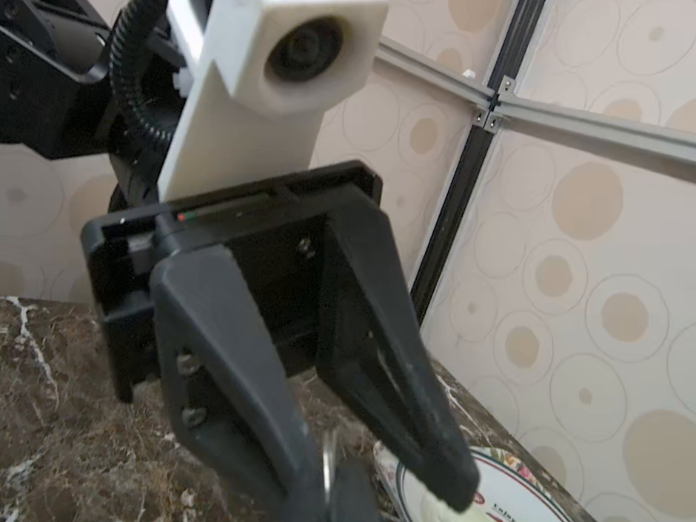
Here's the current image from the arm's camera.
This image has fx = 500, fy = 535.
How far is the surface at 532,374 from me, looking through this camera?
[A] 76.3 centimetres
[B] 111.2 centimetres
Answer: [A]
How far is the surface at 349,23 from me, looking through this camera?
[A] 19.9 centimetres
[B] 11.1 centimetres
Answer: [B]
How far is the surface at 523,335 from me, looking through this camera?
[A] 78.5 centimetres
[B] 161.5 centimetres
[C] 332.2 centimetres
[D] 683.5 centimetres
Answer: [A]
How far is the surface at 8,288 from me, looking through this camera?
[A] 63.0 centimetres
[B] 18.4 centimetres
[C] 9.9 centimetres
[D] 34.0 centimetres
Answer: [A]
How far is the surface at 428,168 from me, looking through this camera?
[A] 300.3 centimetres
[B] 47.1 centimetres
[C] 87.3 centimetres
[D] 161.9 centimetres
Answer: [C]
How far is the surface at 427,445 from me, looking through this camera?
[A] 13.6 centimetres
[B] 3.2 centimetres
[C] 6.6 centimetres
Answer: [A]
